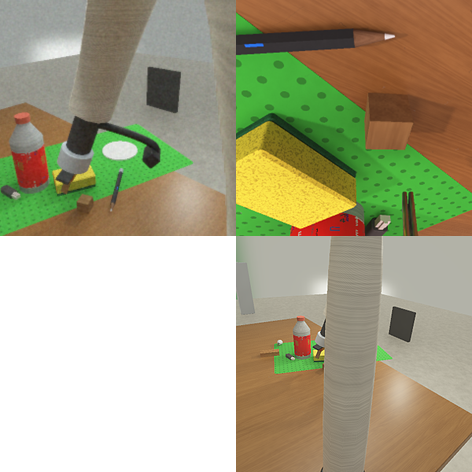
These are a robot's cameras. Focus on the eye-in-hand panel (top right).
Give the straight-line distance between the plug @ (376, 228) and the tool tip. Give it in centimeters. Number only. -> 12.9
